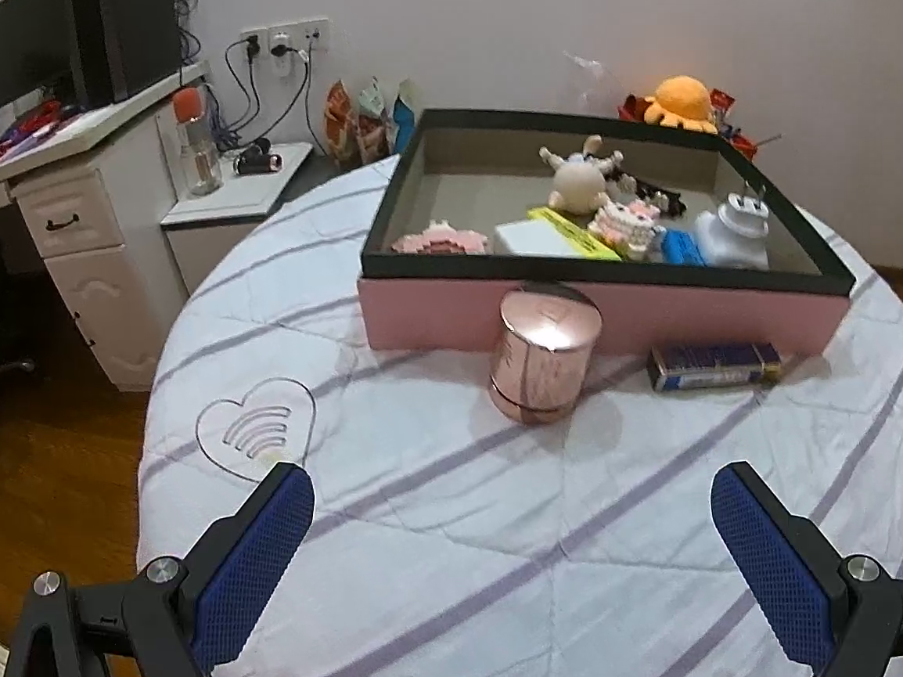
- Which way would a fan aimed from the white bottle located at <736, 232> at the rose-gold cylinder jar located at <543, 354> push the air, right or left as seen by the camera?
- left
- Suppose we store range-from-camera for the rose-gold cylinder jar located at <543, 354> and the white bottle located at <736, 232>. Which gets the minimum of the two ranges, the white bottle located at <736, 232> or the rose-gold cylinder jar located at <543, 354>?
- the rose-gold cylinder jar
- Which would a tape measure from the camera show a bigger reading for, the rose-gold cylinder jar located at <543, 354> or the white bottle located at <736, 232>?
- the white bottle
- Suppose the rose-gold cylinder jar located at <543, 354> stays put and the white bottle located at <736, 232> gets nudged toward it. Seen from the camera, does the white bottle located at <736, 232> slide left or right?
- left
- Scanning sideways across the image, starting from which edge, left or right, would the flat blue tin located at <713, 365> turn up later?
- left
